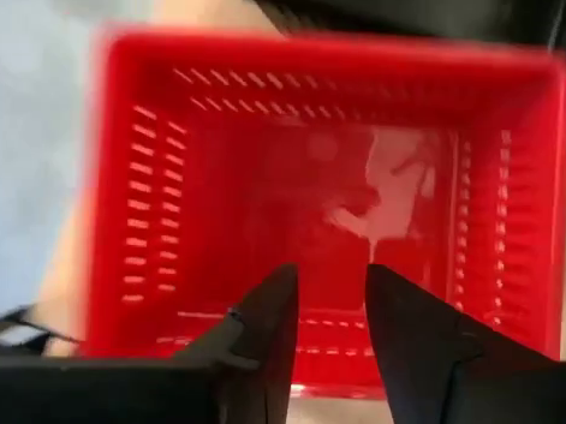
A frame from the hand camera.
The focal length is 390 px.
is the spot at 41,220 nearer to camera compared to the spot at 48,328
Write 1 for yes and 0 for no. 0
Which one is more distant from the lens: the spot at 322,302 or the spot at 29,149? spot at 29,149
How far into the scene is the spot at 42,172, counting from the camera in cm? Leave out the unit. 120.8
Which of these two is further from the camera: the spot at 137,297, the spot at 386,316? spot at 137,297
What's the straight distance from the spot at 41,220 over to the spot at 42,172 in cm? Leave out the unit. 14.6
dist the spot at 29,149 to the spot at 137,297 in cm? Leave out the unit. 128.7
